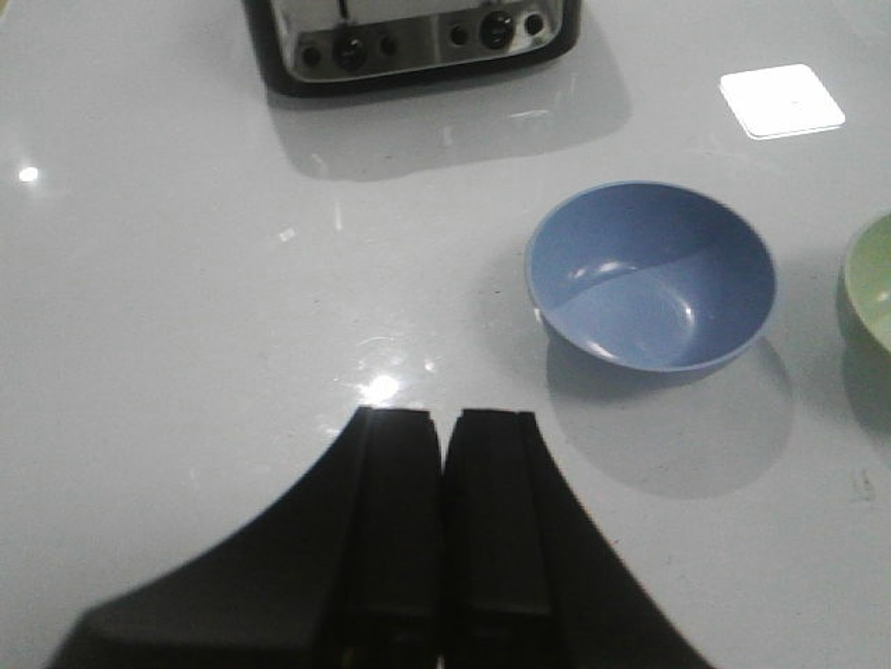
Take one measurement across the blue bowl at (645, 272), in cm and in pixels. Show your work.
Real size ~ 13.1 cm
Opposite edges: (526, 277), (774, 277)
Size in the image = 774 - 526 = 248 px
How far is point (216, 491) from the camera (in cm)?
37.4
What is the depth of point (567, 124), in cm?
53.5
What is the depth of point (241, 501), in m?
0.37
